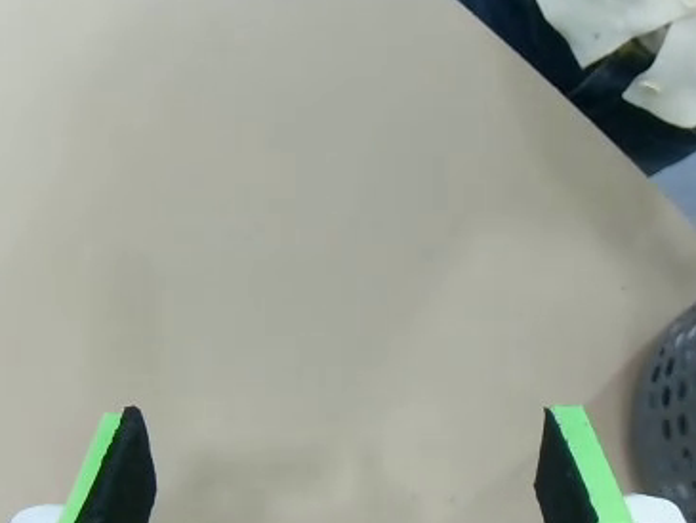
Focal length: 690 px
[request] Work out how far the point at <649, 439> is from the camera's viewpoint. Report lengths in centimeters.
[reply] 41.7 centimeters
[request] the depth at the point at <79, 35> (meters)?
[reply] 0.495 meters
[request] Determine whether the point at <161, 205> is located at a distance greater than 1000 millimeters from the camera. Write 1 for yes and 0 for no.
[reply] 0
